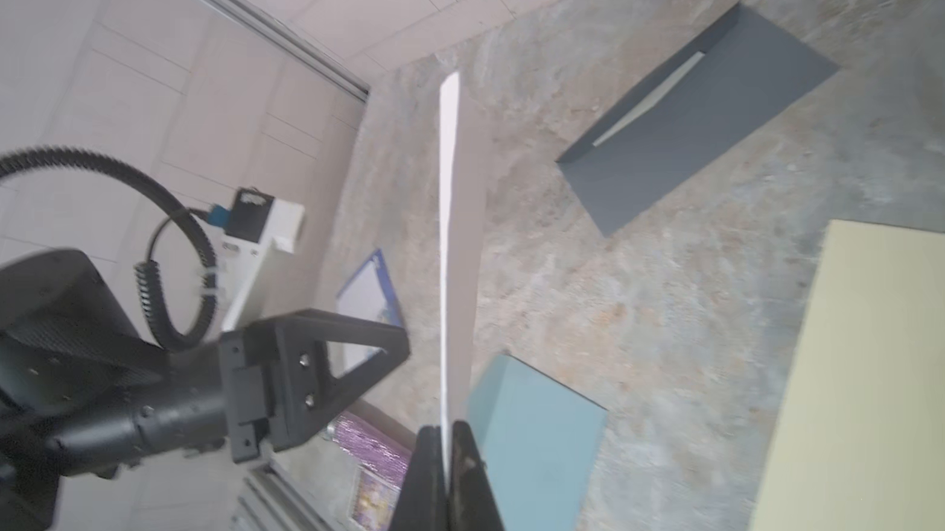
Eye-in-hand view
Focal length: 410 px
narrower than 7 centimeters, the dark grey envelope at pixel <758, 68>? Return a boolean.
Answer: false
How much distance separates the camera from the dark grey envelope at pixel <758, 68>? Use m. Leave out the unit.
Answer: 0.369
